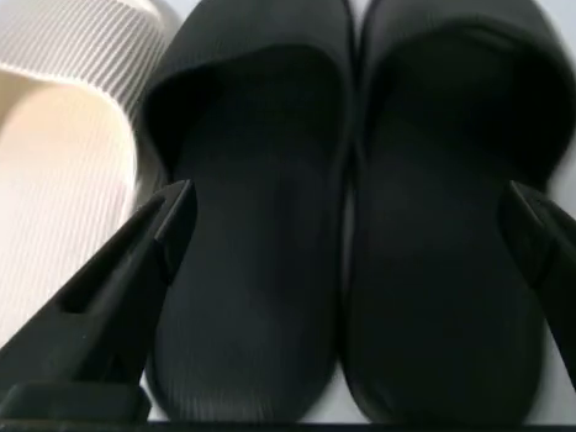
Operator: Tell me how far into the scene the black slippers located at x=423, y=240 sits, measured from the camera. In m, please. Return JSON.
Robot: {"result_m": 0.204}
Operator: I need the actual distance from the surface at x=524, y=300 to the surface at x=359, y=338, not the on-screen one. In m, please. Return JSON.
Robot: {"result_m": 0.084}
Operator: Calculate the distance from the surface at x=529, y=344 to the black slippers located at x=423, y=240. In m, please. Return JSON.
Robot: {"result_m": 0.070}
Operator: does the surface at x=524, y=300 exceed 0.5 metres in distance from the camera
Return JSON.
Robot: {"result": false}
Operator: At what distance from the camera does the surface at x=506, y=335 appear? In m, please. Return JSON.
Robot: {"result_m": 0.186}
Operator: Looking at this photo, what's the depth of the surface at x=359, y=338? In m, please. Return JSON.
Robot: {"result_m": 0.197}
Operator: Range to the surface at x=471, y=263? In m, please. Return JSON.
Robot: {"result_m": 0.201}
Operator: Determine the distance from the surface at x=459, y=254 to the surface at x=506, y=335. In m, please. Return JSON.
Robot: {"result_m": 0.044}
